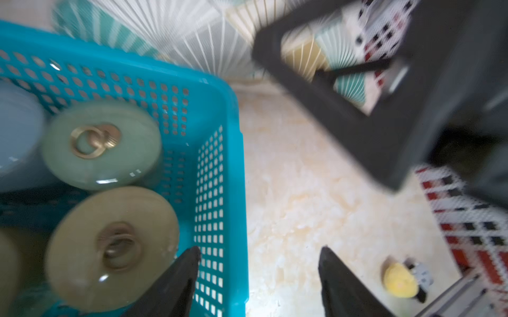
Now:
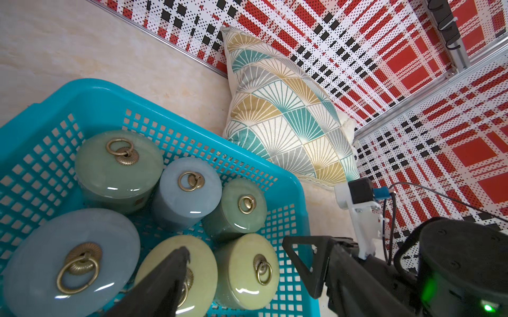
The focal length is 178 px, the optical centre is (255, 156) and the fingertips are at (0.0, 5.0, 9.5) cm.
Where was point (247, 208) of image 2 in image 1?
[92, 148]
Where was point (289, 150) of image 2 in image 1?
[197, 31]
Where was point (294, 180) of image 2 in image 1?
[217, 84]
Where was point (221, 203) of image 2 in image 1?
[41, 149]
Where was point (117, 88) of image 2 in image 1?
out of view
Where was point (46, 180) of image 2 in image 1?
out of view
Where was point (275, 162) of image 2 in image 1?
[178, 60]
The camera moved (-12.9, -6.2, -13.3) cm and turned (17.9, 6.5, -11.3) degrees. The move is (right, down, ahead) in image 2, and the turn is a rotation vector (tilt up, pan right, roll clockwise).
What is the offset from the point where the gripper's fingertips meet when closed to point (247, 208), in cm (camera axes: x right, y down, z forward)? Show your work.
Match in image 1: (92, 148)
Lens distortion: small
Without the rotation = (92, 148) rotated by (-17.9, -6.5, 11.3) degrees = (49, 168)
Disparity in x = 49 - 247 = -198 px
Pixels from centre = 49 - 255 = -206 px
Depth = (focal length * move right - pixels from centre * move ahead) / disparity = (178 * (-12.9) - (-206) * (-13.3)) / (-198) = (-2296.2 - 2739.8) / (-198) = -5036 / (-198) = 25.4 cm
Right of the camera: about -1.3 cm
Down from the camera: about 7.0 cm
Offset = (right, down, depth) - fingertips = (-1.3, 7.0, 25.4) - (0.0, 5.0, 9.5) = (-1.3, 2.0, 15.9) cm
If I closed now, would that point be between the fingertips? no
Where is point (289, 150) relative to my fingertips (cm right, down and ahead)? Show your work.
Match in image 1: (197, 31)
Lens distortion: small
Without the rotation = (197, 31) rotated by (-17.9, -6.5, 11.3) degrees = (203, 89)
Disparity in x = 203 - 289 = -86 px
Pixels from centre = 203 - 255 = -52 px
Depth = (focal length * move right - pixels from centre * move ahead) / disparity = (178 * (-12.9) - (-52) * (-13.3)) / (-86) = (-2296.2 - 691.6) / (-86) = -2987.8 / (-86) = 34.7 cm
Right of the camera = (x - centre x) * depth / focal length = (289 - 255) * 34.7 / 178 = 6.6 cm
Down from the camera = (y - centre y) * depth / focal length = (150 - 156) * 34.7 / 178 = -1.2 cm
Offset = (right, down, depth) - fingertips = (6.6, -1.2, 34.7) - (0.0, 5.0, 9.5) = (6.6, -6.2, 25.2) cm
If I closed now, would that point be between the fingertips? no
